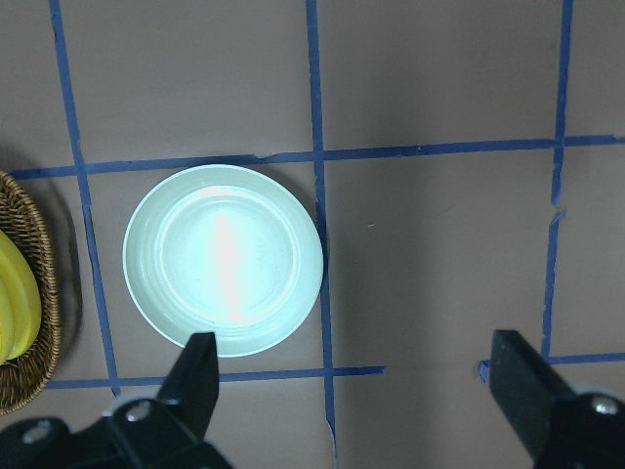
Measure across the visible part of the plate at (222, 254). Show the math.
Real size ≈ 19.8 cm
Edge pixels: (126, 234), (320, 285)
Size in pixels = √((320 - 126)² + (285 - 234)²) = 201 px
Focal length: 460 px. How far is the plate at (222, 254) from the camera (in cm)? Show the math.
Distance from the camera = focal length · real size / size in pixels = 460 · 19.8 / 201 = 45.3 cm
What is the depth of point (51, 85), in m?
0.439
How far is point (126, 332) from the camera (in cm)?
49.5
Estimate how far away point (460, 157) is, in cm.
45.6
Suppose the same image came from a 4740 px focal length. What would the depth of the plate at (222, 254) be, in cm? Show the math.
Distance from the camera = focal length · real size / size in pixels = 4740 · 19.8 / 201 = 466.9 cm
